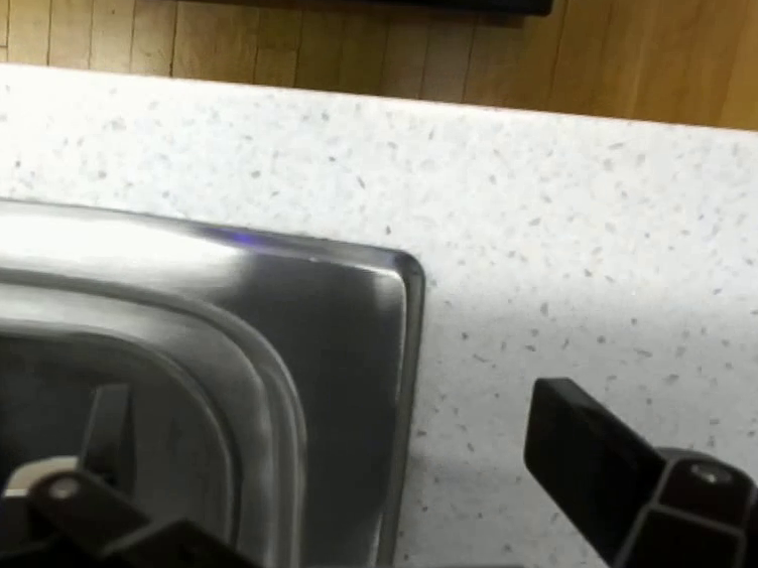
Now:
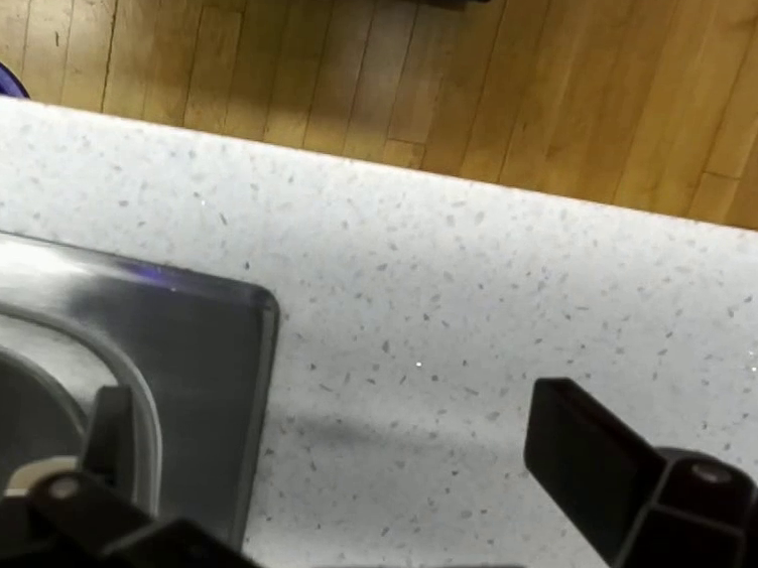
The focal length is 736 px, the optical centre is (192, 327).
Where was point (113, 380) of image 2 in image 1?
[250, 364]
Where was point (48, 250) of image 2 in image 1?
[179, 228]
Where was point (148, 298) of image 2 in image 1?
[285, 271]
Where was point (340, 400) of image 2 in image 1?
[497, 371]
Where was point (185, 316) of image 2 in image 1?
[326, 288]
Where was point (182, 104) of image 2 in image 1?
hidden
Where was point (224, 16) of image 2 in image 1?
[279, 55]
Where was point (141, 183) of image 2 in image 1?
[273, 152]
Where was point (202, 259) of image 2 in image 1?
[339, 227]
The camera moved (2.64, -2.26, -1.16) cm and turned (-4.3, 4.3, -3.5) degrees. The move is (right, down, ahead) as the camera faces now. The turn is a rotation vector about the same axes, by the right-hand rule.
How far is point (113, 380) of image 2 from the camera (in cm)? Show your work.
Same point in image 1: (250, 364)
Lens distortion: small
Without the rotation = (250, 364) rotated by (4.3, -4.3, 3.5) degrees = (194, 310)
Shift in x = 194 - 113 = 81 px
Pixels from centre = 194 - 192 = 2 px
Depth = (focal length × move right - pixels from centre × move ahead) / shift = (736 × 2.64 - 2 × (-1.16)) / 81 = (1943.04 - (-2.32)) / 81 = 1945.36 / 81 = 24.0 cm
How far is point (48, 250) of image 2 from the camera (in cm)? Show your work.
Same point in image 1: (179, 228)
Lens distortion: small
Without the rotation = (179, 228) rotated by (4.3, -4.3, 3.5) degrees = (131, 168)
Shift in x = 131 - 48 = 83 px
Pixels from centre = 131 - 192 = -61 px
Depth = (focal length × move right - pixels from centre × move ahead) / shift = (736 × 2.64 - (-61) × (-1.16)) / 83 = (1943.04 - 70.76) / 83 = 1872.28 / 83 = 22.6 cm
